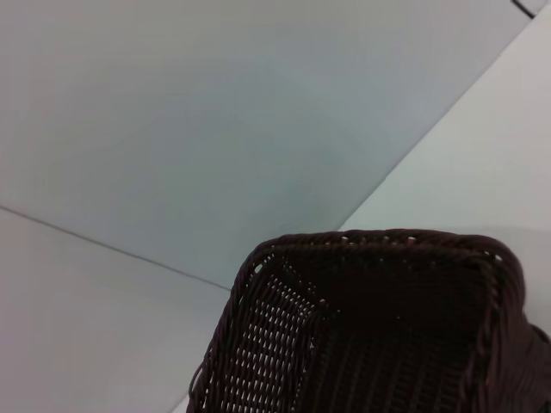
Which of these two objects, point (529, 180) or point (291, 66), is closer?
point (529, 180)

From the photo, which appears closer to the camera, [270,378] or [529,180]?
[529,180]

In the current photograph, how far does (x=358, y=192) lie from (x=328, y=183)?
0.118 feet

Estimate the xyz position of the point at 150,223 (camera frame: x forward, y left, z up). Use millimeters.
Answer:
(523, 131, -16)

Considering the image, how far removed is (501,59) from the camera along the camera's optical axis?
1.513ft

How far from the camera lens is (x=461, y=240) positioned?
28.9cm

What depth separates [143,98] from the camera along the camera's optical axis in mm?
442

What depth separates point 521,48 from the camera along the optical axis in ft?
1.465

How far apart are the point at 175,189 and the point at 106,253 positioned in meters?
0.105

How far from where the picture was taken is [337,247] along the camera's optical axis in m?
0.385

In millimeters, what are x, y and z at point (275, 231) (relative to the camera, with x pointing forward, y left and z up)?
(557, 6, -26)

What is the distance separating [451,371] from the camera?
36.1 cm

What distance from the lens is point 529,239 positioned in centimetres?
36.5

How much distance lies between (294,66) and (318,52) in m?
0.023

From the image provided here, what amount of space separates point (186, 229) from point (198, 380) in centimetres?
15.0

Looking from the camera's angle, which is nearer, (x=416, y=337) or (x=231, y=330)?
(x=416, y=337)

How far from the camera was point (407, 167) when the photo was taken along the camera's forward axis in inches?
20.19
